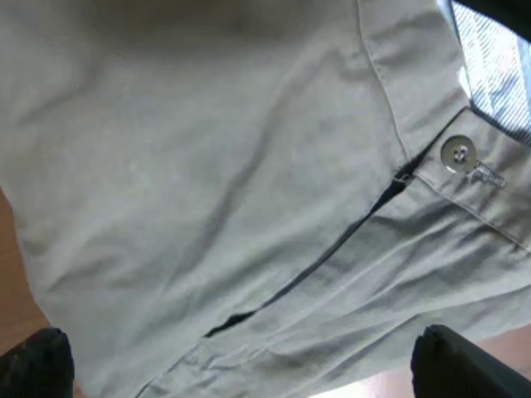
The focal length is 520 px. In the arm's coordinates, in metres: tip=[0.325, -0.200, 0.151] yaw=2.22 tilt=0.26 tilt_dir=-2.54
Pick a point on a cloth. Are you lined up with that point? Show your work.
Cloth: at (206, 62)
Spot straight below the gripper: (238, 201)
Offset right in the image: about -0.012 m
Offset up in the image: about 0.054 m
Image right, in the arm's axes = (cos(yaw), sin(yaw)) = (cos(2.22), sin(2.22)) = (-0.605, 0.797)
Image up, in the arm's axes = (-sin(yaw), cos(yaw)) = (-0.797, -0.605)
Move = offset right * image right + offset up * image up = -0.012 * (-0.605, 0.797) + 0.054 * (-0.797, -0.605) = (-0.036, -0.042) m
Target = tip + move = (0.325, -0.200) + (-0.036, -0.042) = (0.289, -0.242) m
Length of the move = sqrt((-0.036)^2 + (-0.042)^2) = 0.055 m
Lined up (within 0.02 m)? 0.055 >= 0.02, so no
